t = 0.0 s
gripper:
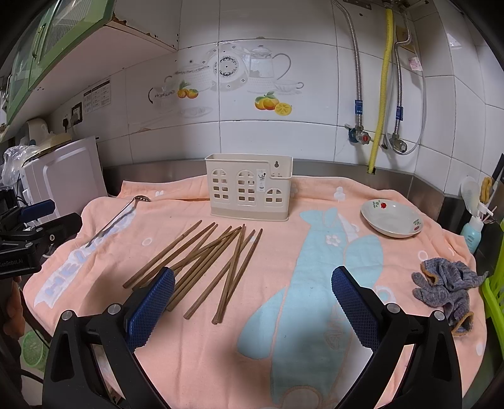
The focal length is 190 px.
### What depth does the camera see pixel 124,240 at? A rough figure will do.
Its depth is about 38 centimeters.

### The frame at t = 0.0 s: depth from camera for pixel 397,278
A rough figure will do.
Somewhere near 26 centimeters.

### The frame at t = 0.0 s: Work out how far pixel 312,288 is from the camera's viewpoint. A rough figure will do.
28 centimeters, roughly.

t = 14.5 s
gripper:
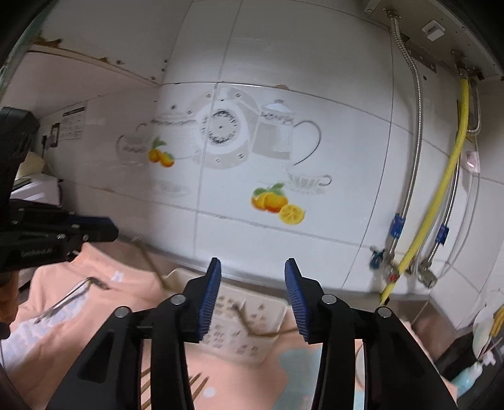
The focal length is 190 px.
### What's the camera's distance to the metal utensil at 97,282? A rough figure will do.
About 33 centimeters from the camera.

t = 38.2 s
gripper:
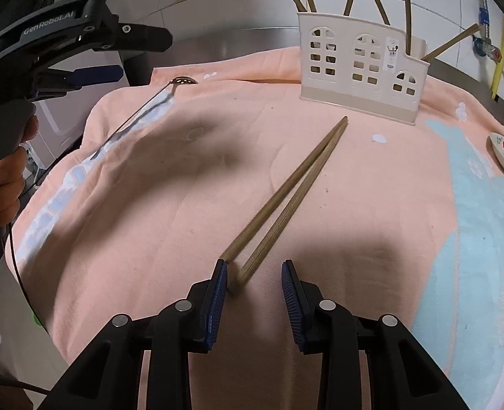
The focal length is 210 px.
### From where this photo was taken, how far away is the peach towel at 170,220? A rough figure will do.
Approximately 16 centimeters.

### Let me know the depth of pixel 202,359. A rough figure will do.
About 9 centimeters from the camera.

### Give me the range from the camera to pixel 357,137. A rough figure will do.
Somewhere near 22 centimeters.

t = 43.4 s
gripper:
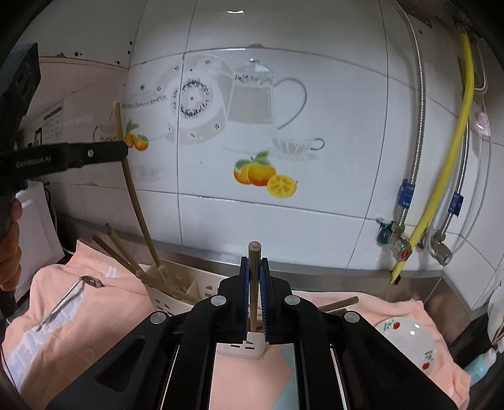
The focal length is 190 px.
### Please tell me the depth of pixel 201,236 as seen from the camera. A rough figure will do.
36 centimeters from the camera.

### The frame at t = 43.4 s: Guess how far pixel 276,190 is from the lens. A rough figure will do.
I'd say 30 centimeters.

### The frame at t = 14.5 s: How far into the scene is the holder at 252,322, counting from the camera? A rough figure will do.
Around 31 centimeters.

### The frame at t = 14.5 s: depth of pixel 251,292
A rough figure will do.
30 centimeters from the camera.

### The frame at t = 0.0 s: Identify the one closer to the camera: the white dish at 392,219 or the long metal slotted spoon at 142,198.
Pretty sure it's the white dish.

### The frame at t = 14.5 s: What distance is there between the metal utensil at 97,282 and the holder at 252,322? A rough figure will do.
Around 37 centimeters, point to point.

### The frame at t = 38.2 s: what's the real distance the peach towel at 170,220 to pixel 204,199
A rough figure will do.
My estimate is 3 centimeters.

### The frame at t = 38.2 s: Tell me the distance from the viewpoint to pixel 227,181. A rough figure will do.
Somewhere near 18 centimeters.

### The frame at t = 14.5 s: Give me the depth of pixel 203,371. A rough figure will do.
It's about 25 centimeters away.

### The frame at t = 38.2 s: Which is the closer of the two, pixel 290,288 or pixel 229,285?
Pixel 290,288 is in front.

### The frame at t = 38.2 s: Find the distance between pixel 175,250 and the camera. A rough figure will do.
I'd say 14 centimeters.

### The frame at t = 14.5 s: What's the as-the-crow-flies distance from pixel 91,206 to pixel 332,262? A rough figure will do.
approx 64 centimeters

